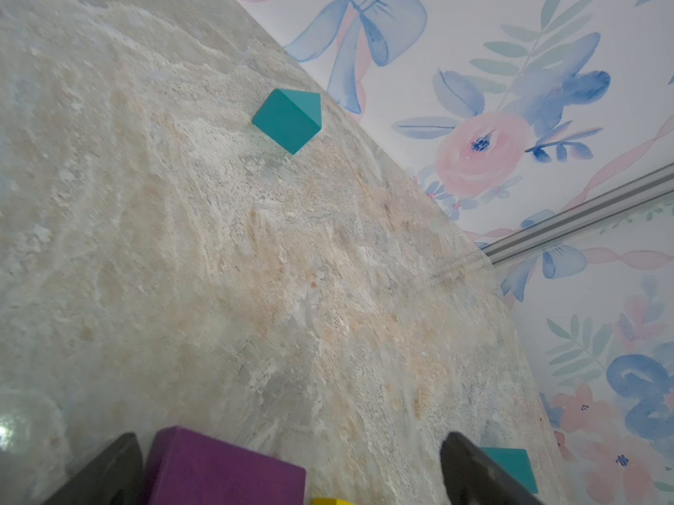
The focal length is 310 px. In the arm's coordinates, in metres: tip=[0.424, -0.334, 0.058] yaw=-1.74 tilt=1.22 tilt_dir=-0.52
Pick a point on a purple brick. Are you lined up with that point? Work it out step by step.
Purple brick: at (226, 494)
Going straight down, the gripper lands at: (239, 453)
Gap right in the image ≈ -0.003 m
Gap up in the image ≈ -0.012 m
Image right, in the arm's axes = (cos(yaw), sin(yaw)) = (cos(-1.74), sin(-1.74)) = (-0.168, -0.986)
Image up, in the arm's axes = (-sin(yaw), cos(yaw)) = (0.986, -0.168)
Move = gap right × image right + gap up × image up = -0.003 × (-0.168, -0.986) + (-0.012) × (0.986, -0.168) = (-0.011, 0.005) m
New position = tip + move = (0.424, -0.334) + (-0.011, 0.005) = (0.413, -0.329) m
Length of the move = √((-0.011)² + 0.005²) = 0.012 m
Lined up (within 0.02 m)? 0.012 < 0.02, so yes
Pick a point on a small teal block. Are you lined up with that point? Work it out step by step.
Small teal block: at (288, 115)
Going straight down, the gripper lands at: (239, 453)
Gap right in the image ≈ 0.008 m
Gap up in the image ≈ 0.188 m
Image right, in the arm's axes = (cos(yaw), sin(yaw)) = (cos(-1.74), sin(-1.74)) = (-0.168, -0.986)
Image up, in the arm's axes = (-sin(yaw), cos(yaw)) = (0.986, -0.168)
Move = gap right × image right + gap up × image up = 0.008 × (-0.168, -0.986) + 0.188 × (0.986, -0.168) = (0.184, -0.039) m
New position = tip + move = (0.424, -0.334) + (0.184, -0.039) = (0.608, -0.373) m
Length of the move = √(0.184² + (-0.039)²) = 0.188 m
Lined up (within 0.02 m)? 0.188 ≥ 0.02, so no
